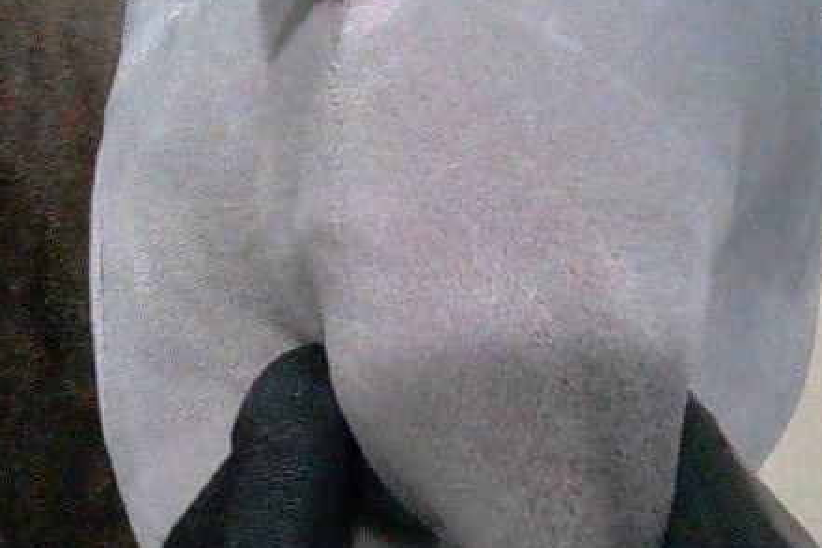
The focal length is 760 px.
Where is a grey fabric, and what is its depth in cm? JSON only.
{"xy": [517, 164], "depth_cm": 6.9}
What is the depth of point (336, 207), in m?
0.071
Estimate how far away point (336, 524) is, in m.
0.067
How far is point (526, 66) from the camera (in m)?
0.071
